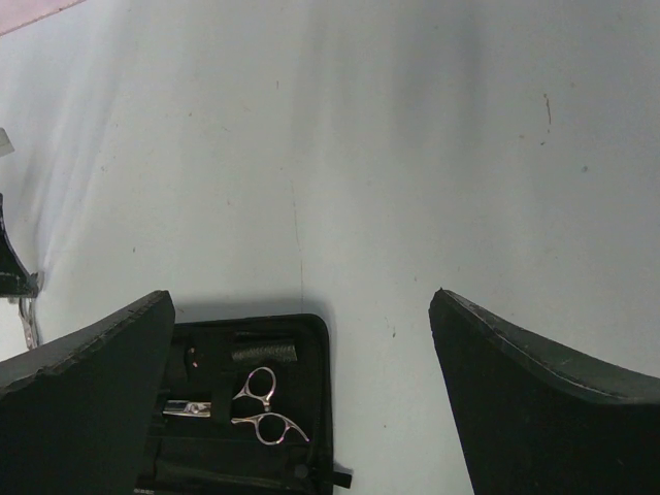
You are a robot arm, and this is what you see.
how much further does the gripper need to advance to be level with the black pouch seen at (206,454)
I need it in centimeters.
1.0 cm
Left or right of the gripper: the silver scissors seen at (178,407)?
Left
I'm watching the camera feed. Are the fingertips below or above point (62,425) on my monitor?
Above
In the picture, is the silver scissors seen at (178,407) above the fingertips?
No
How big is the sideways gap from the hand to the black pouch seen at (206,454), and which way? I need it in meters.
Left 0.072 m
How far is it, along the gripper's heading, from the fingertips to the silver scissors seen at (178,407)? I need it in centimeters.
4.4 cm
